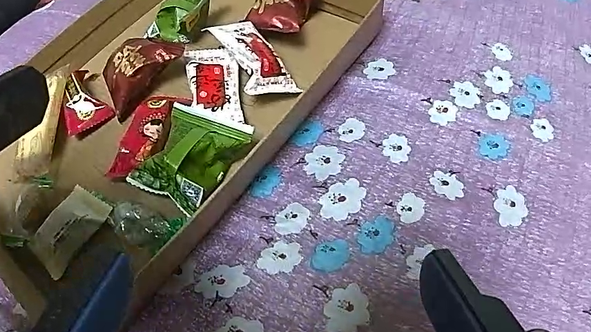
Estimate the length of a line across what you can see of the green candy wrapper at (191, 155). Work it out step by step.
True span ~ 5.1 cm
Edge pixels: (167, 194), (216, 119)
Apparent span = sqrt((216 - 167)**2 + (194 - 119)**2) = 90 px
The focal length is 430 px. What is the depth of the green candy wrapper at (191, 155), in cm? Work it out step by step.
Depth = focal length * true span / apparent span = 430 * 5.1 / 90 = 24.4 cm
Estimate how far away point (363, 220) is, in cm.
22.4
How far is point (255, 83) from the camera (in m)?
0.268
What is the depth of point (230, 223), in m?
0.231
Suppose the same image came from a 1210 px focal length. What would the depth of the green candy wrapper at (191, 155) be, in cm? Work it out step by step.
Depth = focal length * true span / apparent span = 1210 * 5.1 / 90 = 68.6 cm
